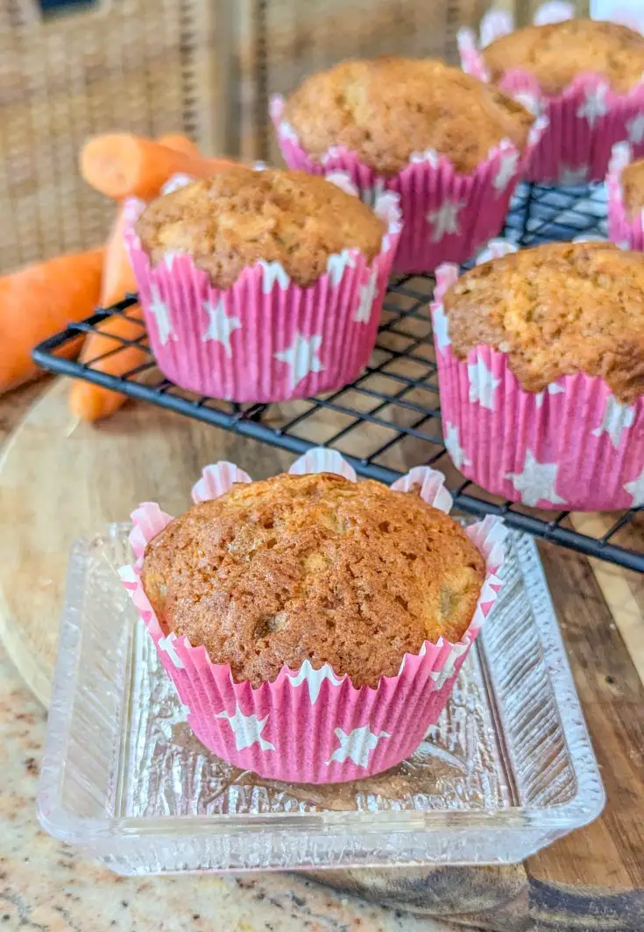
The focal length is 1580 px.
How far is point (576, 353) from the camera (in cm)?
36.8
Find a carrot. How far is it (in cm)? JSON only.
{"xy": [138, 165], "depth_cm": 49.7}
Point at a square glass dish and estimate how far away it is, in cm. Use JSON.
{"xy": [258, 823], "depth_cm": 30.9}
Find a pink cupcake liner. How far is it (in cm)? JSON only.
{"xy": [310, 695], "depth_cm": 31.0}
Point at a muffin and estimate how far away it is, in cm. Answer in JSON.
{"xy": [312, 612], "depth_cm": 31.2}
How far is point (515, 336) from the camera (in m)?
0.375
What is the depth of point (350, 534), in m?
0.323
